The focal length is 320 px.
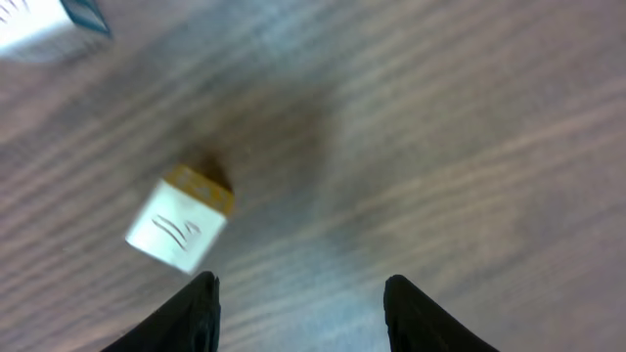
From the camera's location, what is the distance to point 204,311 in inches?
3.25

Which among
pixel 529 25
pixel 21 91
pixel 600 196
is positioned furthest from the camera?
pixel 600 196

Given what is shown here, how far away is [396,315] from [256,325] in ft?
0.378

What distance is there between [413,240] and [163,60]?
153mm

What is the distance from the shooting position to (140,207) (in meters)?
0.152

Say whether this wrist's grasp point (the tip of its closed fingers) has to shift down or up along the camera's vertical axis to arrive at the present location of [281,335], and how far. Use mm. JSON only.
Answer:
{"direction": "down", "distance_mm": 57}

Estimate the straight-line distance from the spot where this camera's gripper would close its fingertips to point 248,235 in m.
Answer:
0.075

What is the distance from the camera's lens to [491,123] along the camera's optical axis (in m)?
0.164

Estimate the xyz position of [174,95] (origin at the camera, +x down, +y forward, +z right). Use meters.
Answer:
(-0.035, 0.141, -0.060)

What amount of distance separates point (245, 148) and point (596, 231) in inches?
8.46

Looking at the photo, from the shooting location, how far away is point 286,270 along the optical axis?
0.559 ft

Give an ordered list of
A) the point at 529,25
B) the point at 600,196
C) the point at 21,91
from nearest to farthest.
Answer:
the point at 21,91
the point at 529,25
the point at 600,196

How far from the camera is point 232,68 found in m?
0.141

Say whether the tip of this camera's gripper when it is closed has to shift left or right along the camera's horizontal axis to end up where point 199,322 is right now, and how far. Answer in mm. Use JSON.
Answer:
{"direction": "left", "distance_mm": 27}

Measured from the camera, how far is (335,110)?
0.152 m

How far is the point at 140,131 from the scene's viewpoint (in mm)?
143

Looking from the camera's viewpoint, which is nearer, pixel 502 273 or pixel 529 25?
pixel 529 25

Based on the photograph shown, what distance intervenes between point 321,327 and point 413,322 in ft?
0.406

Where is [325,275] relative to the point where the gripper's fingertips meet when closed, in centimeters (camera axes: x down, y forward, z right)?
(2.0, 8.0, 0.8)

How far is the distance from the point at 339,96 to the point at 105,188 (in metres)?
0.118

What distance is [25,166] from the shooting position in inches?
5.52

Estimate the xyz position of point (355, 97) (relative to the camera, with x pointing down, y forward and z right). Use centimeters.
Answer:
(-3.7, 15.2, 2.2)

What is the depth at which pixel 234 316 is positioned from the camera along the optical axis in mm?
174

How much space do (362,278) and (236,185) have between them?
0.087 metres

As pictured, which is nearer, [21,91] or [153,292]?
[21,91]

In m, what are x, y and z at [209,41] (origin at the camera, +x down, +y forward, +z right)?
(-0.058, 0.137, -0.044)

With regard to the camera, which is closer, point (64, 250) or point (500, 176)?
point (64, 250)
